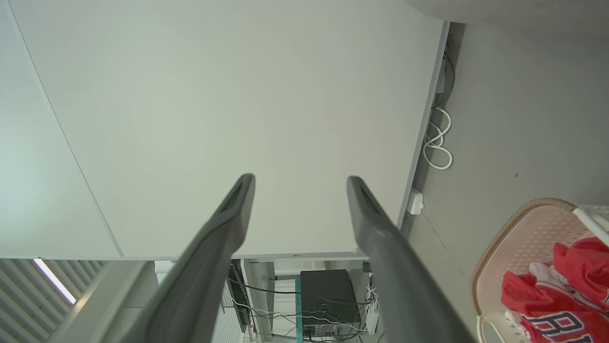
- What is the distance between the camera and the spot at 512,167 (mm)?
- Roughly 506 mm from the viewpoint.
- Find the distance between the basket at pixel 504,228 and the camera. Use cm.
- Close to 35.8 cm.
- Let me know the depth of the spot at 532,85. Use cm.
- 45.1 cm.
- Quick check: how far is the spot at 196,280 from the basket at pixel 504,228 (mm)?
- Close to 464 mm.
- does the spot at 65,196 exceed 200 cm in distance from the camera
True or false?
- False
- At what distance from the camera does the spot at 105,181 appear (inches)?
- Roughly 30.8 in.
